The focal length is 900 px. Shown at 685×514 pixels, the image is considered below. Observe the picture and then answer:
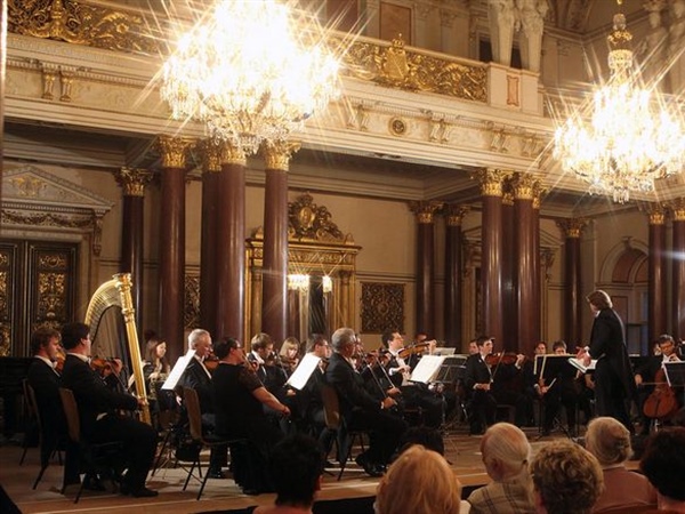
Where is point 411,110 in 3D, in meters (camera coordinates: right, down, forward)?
(1.13, -2.39, 14.68)

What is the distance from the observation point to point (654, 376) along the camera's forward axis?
12.6 meters

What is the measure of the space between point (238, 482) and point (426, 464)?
544cm

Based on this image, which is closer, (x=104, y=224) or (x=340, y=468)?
(x=340, y=468)

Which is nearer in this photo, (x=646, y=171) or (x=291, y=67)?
(x=291, y=67)

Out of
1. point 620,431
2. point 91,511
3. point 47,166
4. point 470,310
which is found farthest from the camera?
point 470,310

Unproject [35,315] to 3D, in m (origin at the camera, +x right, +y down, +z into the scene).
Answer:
(-5.26, 1.01, 15.45)

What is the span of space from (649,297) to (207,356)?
12.7m

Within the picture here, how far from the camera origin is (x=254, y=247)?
17.1 metres

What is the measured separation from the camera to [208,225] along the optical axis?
1388 centimetres

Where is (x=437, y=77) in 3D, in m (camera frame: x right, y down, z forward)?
(1.59, -3.00, 15.02)

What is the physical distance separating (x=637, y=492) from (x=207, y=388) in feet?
17.5

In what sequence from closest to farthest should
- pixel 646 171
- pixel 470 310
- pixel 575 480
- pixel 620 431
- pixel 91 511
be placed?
pixel 575 480, pixel 620 431, pixel 91 511, pixel 646 171, pixel 470 310

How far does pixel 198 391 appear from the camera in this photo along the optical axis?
862cm

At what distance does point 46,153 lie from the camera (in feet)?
50.1

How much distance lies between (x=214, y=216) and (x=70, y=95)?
2800mm

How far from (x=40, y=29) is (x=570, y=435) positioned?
29.1 feet

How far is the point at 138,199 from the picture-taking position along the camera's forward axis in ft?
52.5

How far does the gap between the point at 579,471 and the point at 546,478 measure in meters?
0.12

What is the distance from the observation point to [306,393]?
9.60 m

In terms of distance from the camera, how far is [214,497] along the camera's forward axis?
7496mm

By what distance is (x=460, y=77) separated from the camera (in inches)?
601
